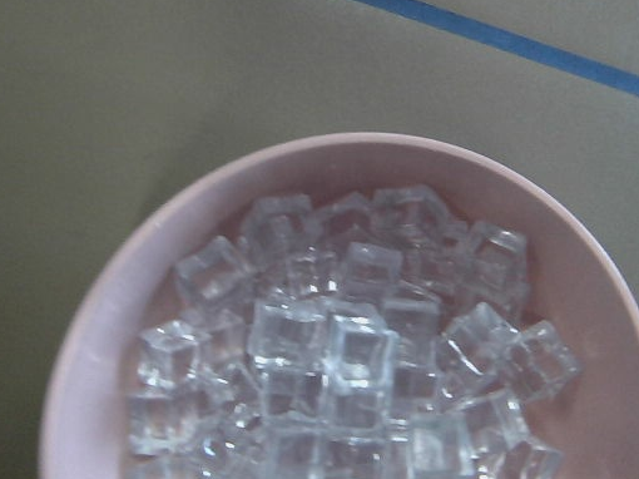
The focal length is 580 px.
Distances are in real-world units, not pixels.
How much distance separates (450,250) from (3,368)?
21.3 cm

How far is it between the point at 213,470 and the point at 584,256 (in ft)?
0.53

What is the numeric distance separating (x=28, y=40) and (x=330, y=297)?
7.52 inches

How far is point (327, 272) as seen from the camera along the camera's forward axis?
0.777 feet

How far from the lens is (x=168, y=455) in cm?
22.9

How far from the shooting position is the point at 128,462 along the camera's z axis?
0.742 ft

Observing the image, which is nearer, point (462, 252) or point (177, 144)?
point (462, 252)

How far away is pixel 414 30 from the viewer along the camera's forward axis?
29.1 cm

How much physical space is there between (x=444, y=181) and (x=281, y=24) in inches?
5.03

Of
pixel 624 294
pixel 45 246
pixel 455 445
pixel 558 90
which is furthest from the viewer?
pixel 558 90

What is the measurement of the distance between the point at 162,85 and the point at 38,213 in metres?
0.09

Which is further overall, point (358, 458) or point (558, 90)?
point (558, 90)

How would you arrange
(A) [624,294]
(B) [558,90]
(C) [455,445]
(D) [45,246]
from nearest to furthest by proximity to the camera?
(A) [624,294] → (C) [455,445] → (D) [45,246] → (B) [558,90]

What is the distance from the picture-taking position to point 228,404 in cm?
23.1

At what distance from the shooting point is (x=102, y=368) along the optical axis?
0.669 feet

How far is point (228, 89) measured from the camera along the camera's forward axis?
283 mm

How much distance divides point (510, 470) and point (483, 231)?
0.10m

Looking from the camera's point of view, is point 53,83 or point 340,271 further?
point 53,83

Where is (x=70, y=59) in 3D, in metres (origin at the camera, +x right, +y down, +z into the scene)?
(-0.120, -0.087, 0.277)

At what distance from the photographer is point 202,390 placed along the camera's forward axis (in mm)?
232

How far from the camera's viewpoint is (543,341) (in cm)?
23.7

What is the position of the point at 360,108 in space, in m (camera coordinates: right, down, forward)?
(0.020, -0.066, 0.289)

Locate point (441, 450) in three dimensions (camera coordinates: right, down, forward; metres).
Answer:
(0.046, 0.080, 0.222)
